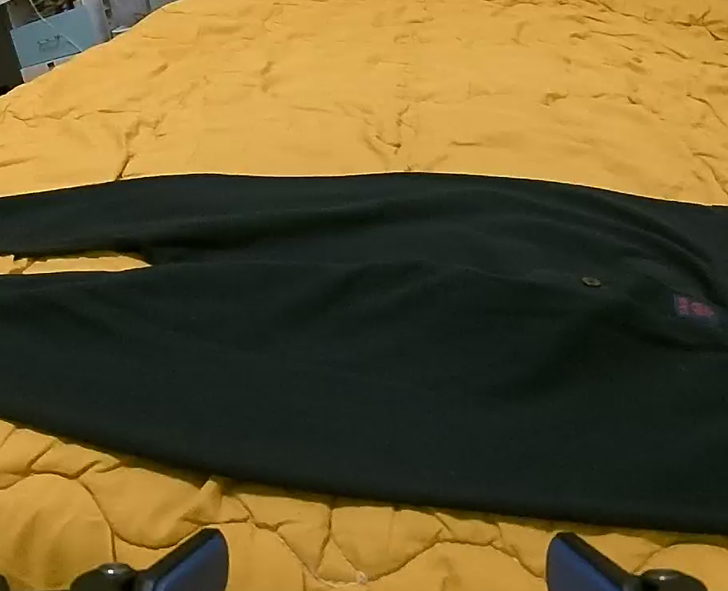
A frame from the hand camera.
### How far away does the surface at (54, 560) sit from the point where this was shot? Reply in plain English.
I'd say 254 millimetres.

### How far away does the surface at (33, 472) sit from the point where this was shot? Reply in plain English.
I'd say 288 millimetres.

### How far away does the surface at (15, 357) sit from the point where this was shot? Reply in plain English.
I'd say 360 millimetres.

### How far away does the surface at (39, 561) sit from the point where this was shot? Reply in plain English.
I'd say 252 millimetres.

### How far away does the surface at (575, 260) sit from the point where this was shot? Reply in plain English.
I'd say 448 millimetres.

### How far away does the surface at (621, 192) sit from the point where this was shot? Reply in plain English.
I'd say 542 millimetres.

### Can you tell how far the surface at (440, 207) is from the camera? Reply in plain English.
Maybe 536 millimetres.

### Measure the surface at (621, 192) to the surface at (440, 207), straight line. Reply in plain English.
About 182 millimetres.

